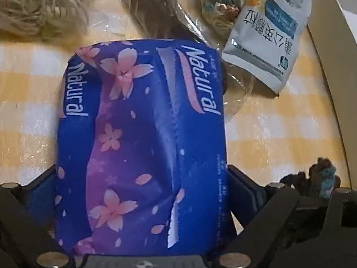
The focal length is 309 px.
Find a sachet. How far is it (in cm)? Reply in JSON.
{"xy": [264, 32], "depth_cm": 20.9}
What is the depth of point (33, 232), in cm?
7.2
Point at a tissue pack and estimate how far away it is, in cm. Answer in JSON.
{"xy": [140, 131], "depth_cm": 12.3}
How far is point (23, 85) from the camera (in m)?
0.18
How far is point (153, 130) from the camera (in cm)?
12.2
